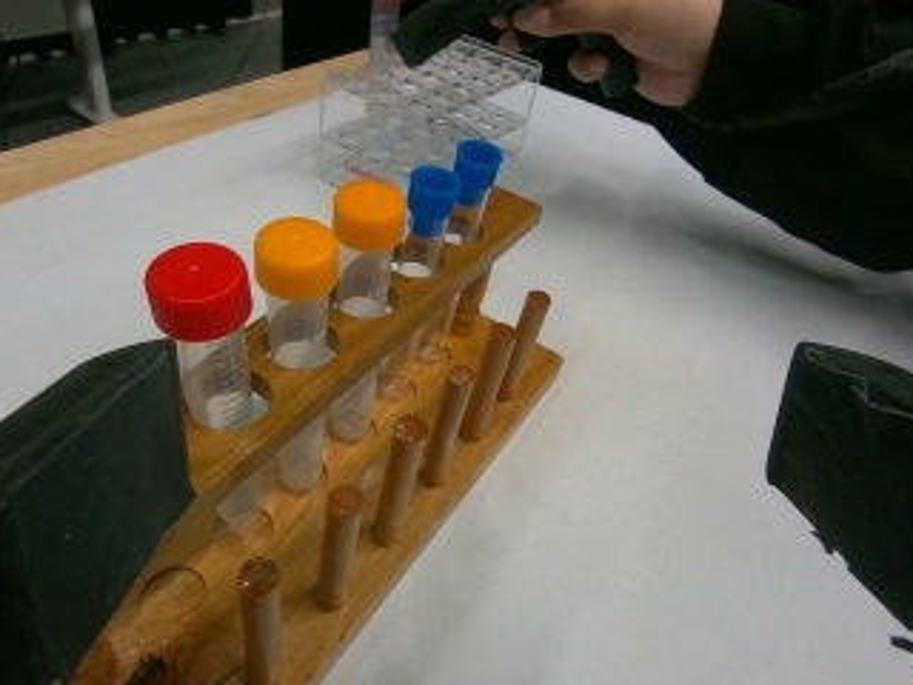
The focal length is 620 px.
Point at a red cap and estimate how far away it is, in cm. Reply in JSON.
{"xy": [198, 286], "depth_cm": 12.4}
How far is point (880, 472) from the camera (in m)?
0.070
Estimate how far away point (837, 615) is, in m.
0.237
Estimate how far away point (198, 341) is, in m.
0.128
